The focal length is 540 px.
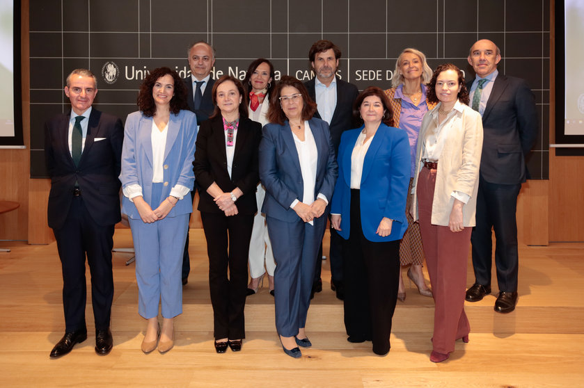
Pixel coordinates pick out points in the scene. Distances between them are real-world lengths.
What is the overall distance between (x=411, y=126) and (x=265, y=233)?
1306mm

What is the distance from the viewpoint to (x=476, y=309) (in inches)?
149

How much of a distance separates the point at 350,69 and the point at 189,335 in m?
3.33

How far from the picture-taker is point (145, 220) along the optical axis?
3271 mm

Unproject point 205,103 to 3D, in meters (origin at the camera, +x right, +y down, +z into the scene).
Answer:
(-0.64, -0.68, 4.05)

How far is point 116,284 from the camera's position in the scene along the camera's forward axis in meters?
4.29

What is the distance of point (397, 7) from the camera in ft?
18.7

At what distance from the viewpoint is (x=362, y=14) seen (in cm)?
573

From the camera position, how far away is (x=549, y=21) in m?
5.72

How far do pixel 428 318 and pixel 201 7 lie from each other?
3917mm

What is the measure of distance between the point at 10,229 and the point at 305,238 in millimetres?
4386

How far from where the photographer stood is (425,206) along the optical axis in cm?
335

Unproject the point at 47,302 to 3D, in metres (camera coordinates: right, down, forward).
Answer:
(-1.77, 0.79, 3.94)

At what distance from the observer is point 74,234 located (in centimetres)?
335

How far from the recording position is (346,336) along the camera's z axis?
3717 millimetres

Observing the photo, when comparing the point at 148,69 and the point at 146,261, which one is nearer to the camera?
the point at 146,261

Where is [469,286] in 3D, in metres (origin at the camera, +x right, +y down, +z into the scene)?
(1.35, 0.70, 4.16)

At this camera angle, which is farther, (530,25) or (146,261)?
(530,25)

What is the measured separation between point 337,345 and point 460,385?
32.9 inches

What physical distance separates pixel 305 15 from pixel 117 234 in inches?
123

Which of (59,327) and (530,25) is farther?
(530,25)
